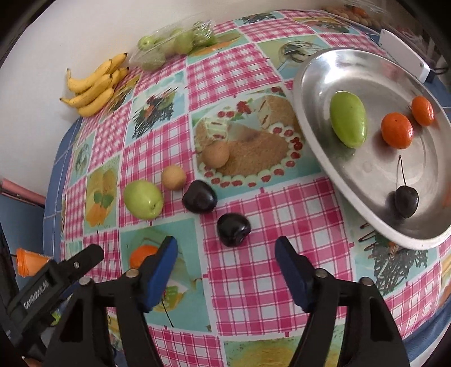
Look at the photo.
Operator: Would the dark cherry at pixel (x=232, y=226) be too wide for fingers opened to 1.2 centimetres?
Robot: yes
Operator: To get to the dark cherry, must the metal tray at pixel (x=367, y=175) move right or left in the picture?
Robot: left
Operator: hey, quick one: which side does the green fruit at pixel (x=348, y=113) need to scoot toward to be centred horizontally in the picture?
Robot: left
Operator: To drag the green fruit at pixel (x=348, y=113) across to the dark cherry, does it go up or down in the image?
Robot: down
Operator: Up or down in the image: which way must the green fruit at pixel (x=348, y=113) move to reach the metal tray at pixel (x=367, y=175)?
Robot: down
